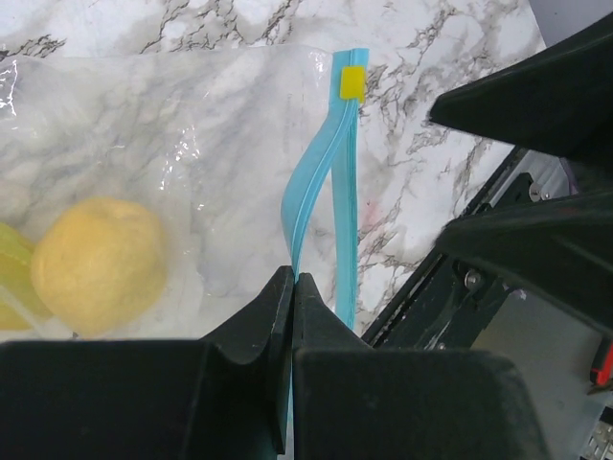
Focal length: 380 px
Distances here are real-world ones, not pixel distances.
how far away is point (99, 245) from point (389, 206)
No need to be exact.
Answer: approx. 0.30 metres
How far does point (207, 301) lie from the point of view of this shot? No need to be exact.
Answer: approx. 0.33 metres
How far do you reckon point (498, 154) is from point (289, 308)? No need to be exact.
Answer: approx. 0.51 metres
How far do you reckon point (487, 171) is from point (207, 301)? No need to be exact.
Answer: approx. 0.40 metres
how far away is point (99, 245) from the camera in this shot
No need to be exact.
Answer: approx. 0.21 metres
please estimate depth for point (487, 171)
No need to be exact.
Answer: approx. 0.51 metres
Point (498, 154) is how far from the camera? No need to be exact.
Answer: approx. 0.52 metres
